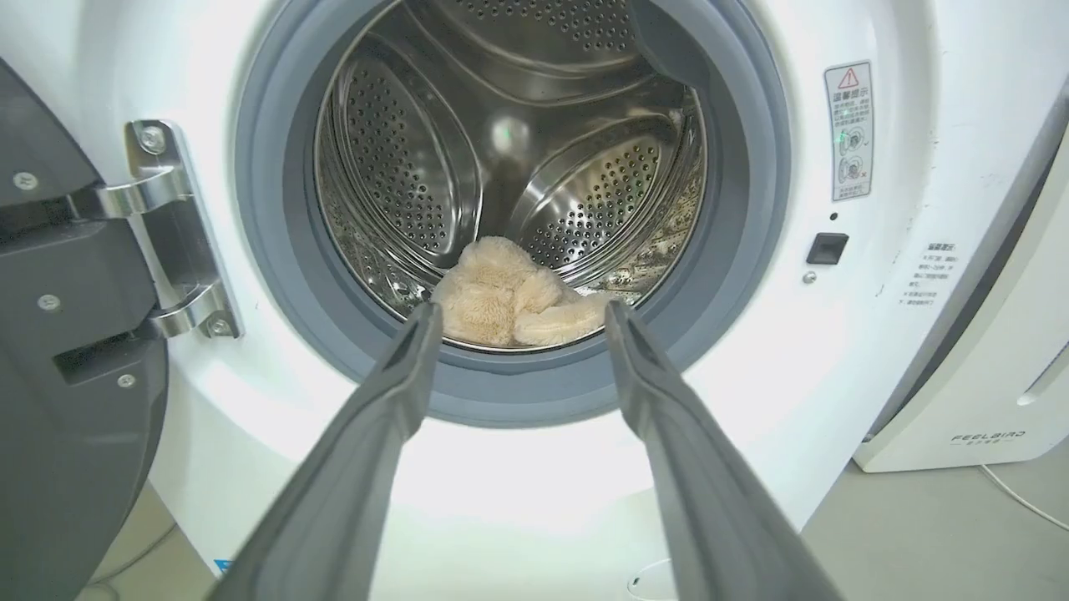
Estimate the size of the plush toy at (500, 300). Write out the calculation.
Physical size ≈ 14.8 cm
Endpoints: (449, 272), (573, 339)
Size in the image = √((573 - 449)² + (339 - 272)²) = 141 px
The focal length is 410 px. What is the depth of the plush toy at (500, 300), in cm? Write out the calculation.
Distance = focal length · physical size / size in the image = 410 · 14.8 / 141 = 43.0 cm
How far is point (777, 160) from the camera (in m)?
0.240
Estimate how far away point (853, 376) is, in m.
0.302
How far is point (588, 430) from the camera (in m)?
0.349
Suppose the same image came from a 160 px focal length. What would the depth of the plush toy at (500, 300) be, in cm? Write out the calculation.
Distance = focal length · physical size / size in the image = 160 · 14.8 / 141 = 16.8 cm
